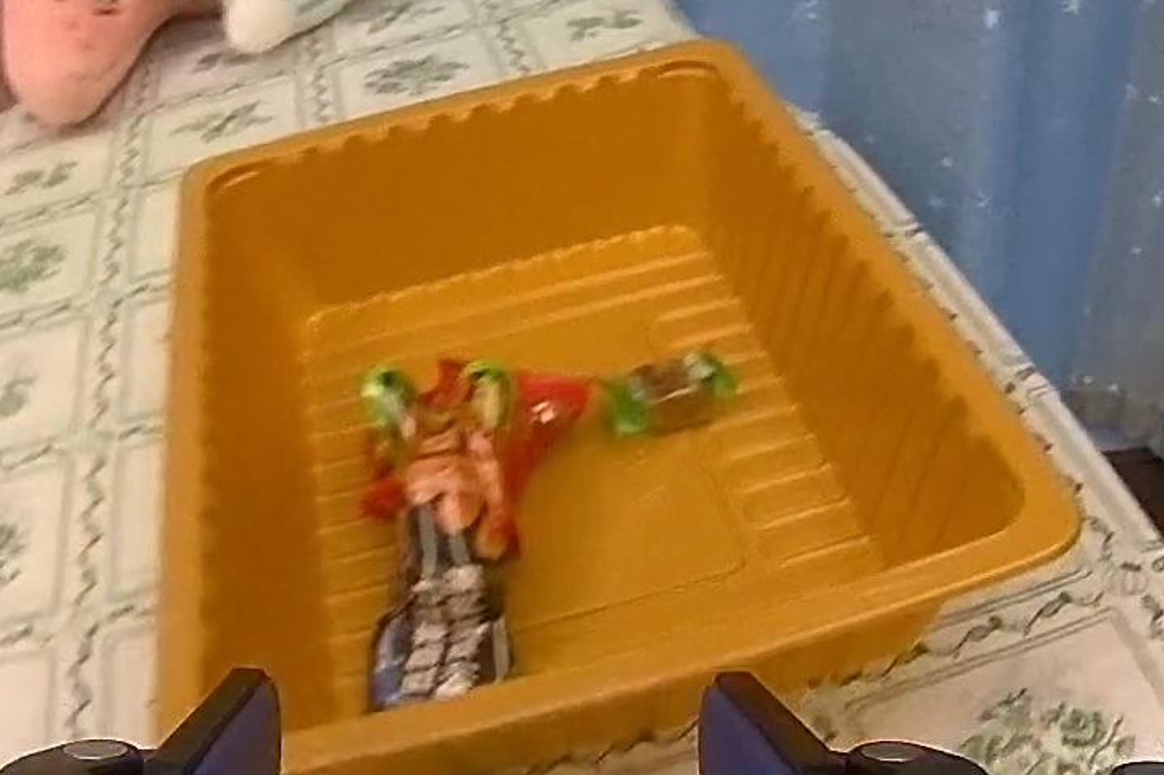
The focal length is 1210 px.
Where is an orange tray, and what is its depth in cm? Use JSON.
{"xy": [622, 213], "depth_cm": 46.1}
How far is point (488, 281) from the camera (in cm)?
46.1
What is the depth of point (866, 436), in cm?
33.8
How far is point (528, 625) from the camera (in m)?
0.339
